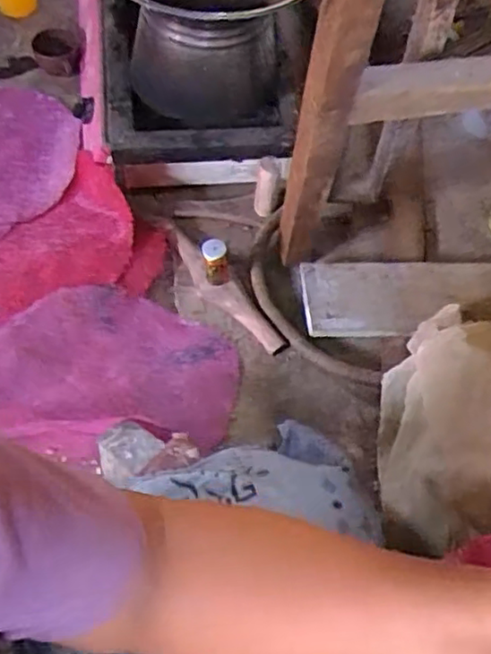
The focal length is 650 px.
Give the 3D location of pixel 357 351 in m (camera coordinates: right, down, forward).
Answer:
(0.167, 0.036, 0.975)

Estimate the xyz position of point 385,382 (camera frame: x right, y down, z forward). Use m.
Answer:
(0.193, 0.075, 0.895)

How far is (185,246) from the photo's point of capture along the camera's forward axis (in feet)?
3.429

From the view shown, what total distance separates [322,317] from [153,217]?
33.2cm

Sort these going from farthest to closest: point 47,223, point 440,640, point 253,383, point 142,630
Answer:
1. point 47,223
2. point 253,383
3. point 142,630
4. point 440,640

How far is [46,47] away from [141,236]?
0.467 m

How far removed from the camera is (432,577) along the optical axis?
13.29 inches

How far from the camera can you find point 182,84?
109.2 cm

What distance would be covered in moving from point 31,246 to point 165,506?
0.750m

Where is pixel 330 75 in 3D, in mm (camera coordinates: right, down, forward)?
(93, -275, 701)

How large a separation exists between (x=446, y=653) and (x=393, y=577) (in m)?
0.041

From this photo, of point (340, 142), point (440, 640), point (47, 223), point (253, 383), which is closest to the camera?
point (440, 640)

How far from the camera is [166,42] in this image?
100.7 cm

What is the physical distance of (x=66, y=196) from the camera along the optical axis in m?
1.057

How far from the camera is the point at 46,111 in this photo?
1.165m

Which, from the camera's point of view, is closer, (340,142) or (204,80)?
(340,142)

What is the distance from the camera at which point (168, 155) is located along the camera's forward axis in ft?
3.259

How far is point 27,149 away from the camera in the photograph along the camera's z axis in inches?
44.64

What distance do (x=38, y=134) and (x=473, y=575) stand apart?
1052 mm

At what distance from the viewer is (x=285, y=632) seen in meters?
0.347

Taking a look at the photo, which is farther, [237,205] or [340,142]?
[237,205]

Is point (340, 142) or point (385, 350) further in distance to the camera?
point (385, 350)

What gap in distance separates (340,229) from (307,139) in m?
0.340
